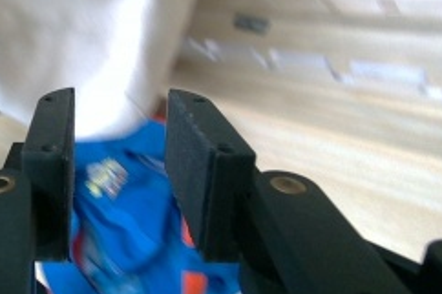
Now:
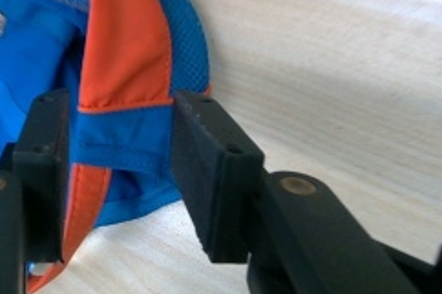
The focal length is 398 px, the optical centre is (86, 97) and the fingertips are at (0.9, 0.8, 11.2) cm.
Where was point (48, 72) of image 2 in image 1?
[162, 214]
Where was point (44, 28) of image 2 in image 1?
[159, 188]
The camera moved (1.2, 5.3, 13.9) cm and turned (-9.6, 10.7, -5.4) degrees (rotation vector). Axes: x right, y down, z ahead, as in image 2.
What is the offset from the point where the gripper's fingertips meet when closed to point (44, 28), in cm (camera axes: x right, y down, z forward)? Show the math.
Same point in image 1: (159, 188)
Lens distortion: small
With the camera's turn undone = (159, 188) rotated by (9.6, -10.7, 5.4) degrees = (78, 122)
Disparity in y = 122 - 28 = 94 px
Pixels from centre = 122 - 97 = 25 px
Depth = (focal length * move down - pixels from centre * move ahead) / disparity = (398 * 5.3 - 25 * 13.9) / 94 = (2109.4 - 347.5) / 94 = 1761.9 / 94 = 18.7 cm
Right of the camera = (x - centre x) * depth / focal length = (44 - 86) * 18.7 / 398 = -2.0 cm
Down from the camera = (y - centre y) * depth / focal length = (28 - 97) * 18.7 / 398 = -3.2 cm
Offset = (right, down, depth) - fingertips = (-2.0, -3.2, 18.7) - (0.9, 0.8, 11.2) = (-2.9, -4.0, 7.5) cm
Between the fingers? no
